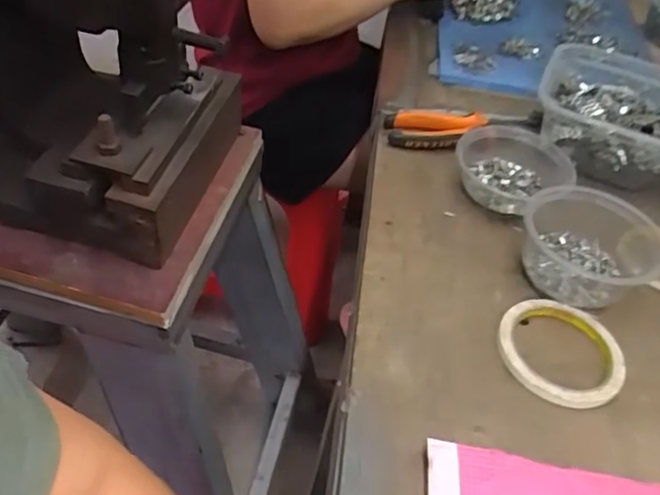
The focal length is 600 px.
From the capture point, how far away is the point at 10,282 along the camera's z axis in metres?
0.53

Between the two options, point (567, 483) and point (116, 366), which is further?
point (116, 366)

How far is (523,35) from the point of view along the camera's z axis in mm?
856

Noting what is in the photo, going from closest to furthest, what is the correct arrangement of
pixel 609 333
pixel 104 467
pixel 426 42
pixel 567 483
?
pixel 104 467
pixel 567 483
pixel 609 333
pixel 426 42

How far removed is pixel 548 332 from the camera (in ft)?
1.69

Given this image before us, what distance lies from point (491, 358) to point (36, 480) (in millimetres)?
349

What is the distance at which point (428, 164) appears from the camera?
0.66 m

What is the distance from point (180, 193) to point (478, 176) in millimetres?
325

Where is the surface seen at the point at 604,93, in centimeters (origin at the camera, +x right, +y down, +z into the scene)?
(30.4, -17.1, 68.8)

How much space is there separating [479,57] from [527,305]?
41.9 centimetres

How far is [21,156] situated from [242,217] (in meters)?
0.28

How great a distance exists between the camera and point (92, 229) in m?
0.53

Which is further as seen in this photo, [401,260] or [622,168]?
[622,168]

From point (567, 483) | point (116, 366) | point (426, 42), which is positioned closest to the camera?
point (567, 483)

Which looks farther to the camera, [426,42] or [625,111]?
[426,42]

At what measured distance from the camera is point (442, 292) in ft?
1.77

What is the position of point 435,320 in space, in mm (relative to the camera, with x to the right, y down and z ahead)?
(89, 63, 518)

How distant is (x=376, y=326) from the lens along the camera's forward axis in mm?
500

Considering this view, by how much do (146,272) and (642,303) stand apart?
449 mm

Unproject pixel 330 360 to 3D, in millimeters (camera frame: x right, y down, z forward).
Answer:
(-3, 236, 1250)

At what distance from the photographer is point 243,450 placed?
111.0 cm

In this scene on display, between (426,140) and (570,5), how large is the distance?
48.2 cm

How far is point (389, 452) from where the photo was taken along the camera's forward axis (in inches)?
16.61
